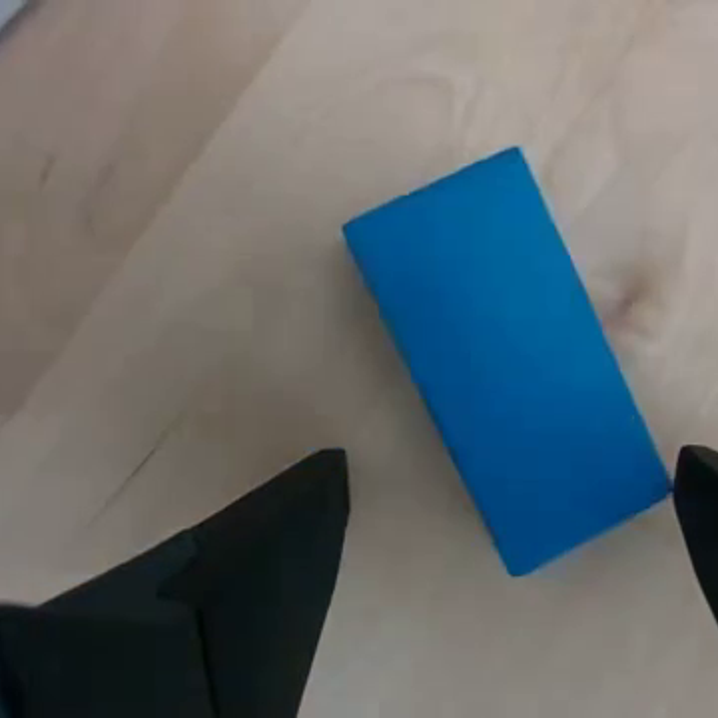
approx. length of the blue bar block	0.06m
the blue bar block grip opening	0.03m
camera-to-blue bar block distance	0.09m
